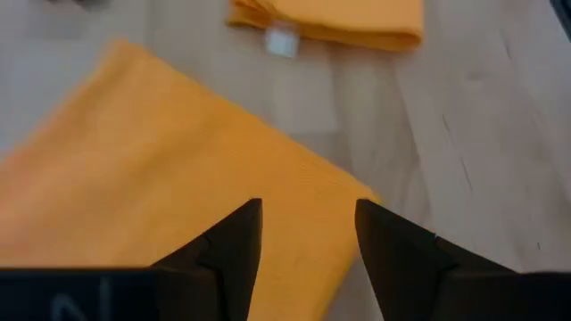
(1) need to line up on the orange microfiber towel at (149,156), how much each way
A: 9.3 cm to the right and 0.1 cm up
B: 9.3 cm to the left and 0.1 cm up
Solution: B: 9.3 cm to the left and 0.1 cm up
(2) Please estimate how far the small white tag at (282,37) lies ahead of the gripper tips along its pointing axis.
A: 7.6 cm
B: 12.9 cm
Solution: B: 12.9 cm
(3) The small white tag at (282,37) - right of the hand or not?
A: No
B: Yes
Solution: A: No
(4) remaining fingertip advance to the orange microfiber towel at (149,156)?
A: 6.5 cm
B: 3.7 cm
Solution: A: 6.5 cm
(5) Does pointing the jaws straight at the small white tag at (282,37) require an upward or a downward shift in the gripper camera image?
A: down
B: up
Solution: B: up
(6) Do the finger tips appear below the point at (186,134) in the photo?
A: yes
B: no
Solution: A: yes
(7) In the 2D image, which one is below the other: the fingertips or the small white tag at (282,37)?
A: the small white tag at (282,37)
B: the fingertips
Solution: B: the fingertips
